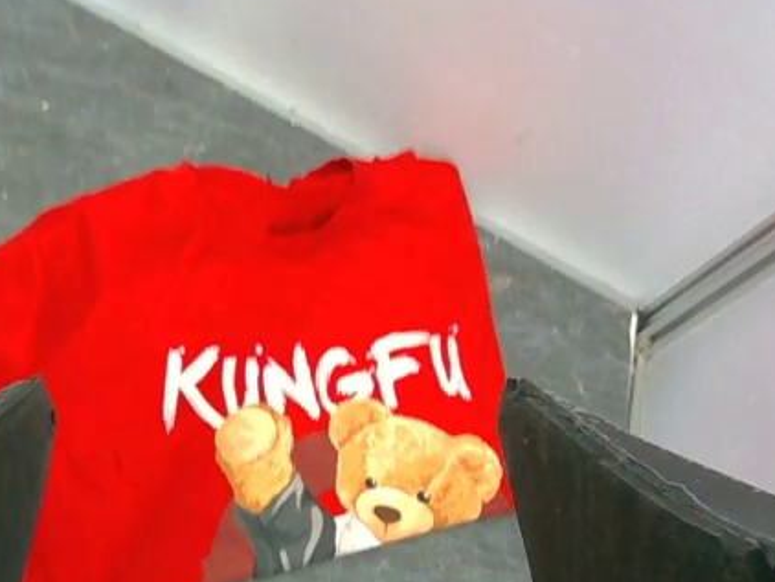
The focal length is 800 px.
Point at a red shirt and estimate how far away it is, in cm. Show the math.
Pixel: (202, 285)
Opposite edges: (126, 182), (241, 579)
Apparent span = sqrt((241 - 126)^2 + (579 - 182)^2) = 413 px
True span ≈ 29.1 cm
Distance from the camera = focal length * true span / apparent span = 800 * 29.1 / 413 = 56.4 cm
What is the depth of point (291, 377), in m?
0.568
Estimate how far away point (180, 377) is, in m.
0.535
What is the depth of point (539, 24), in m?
0.598
